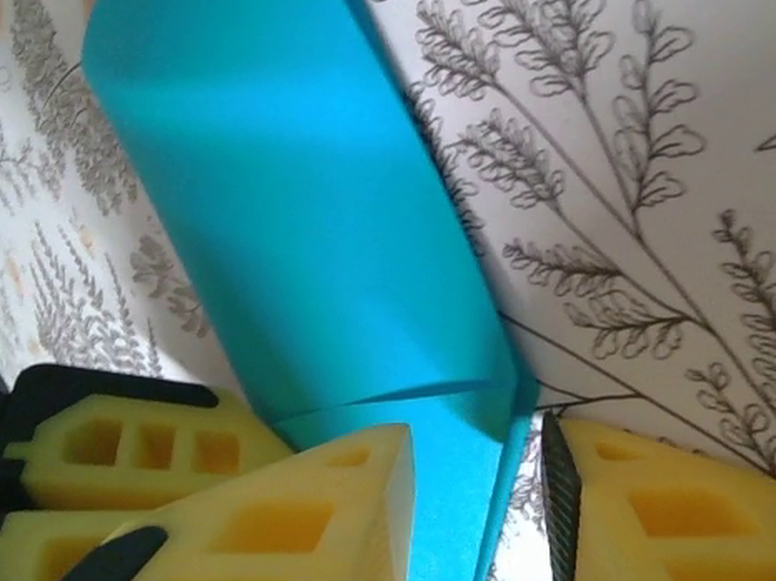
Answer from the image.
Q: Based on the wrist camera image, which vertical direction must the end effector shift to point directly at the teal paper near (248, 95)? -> up
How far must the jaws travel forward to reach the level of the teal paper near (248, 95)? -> 4.7cm
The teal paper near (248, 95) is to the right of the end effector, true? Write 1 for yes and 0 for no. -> 0
